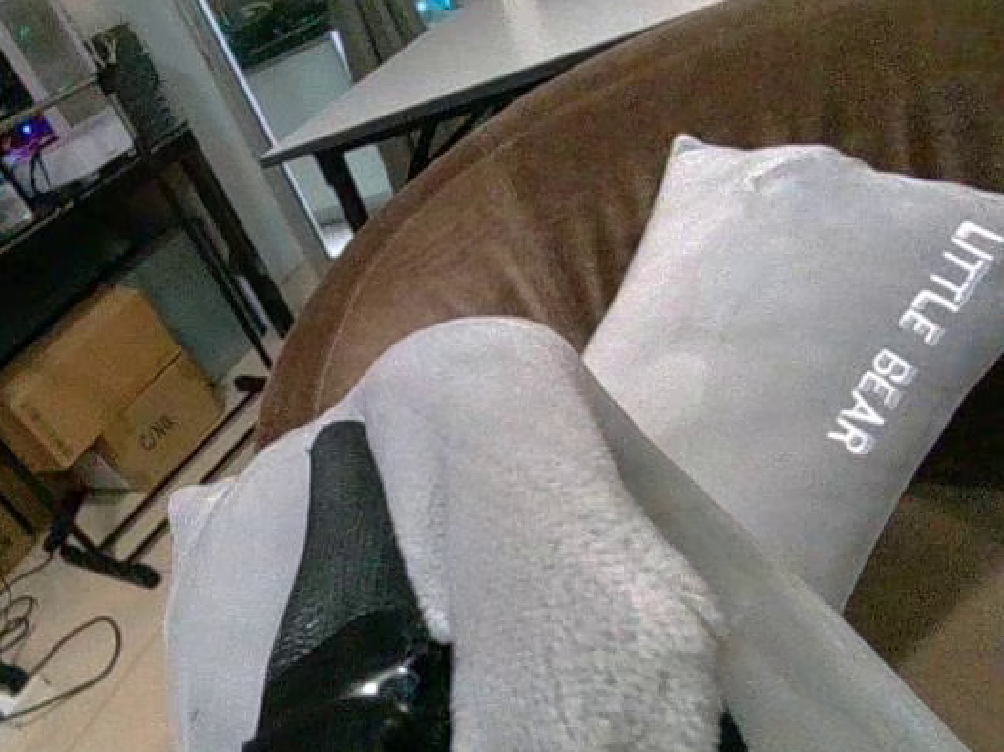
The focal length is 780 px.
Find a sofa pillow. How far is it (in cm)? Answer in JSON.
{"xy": [804, 321], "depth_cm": 47.2}
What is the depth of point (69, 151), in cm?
176.5
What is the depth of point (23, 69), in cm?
168.4
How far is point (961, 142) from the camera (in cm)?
53.1
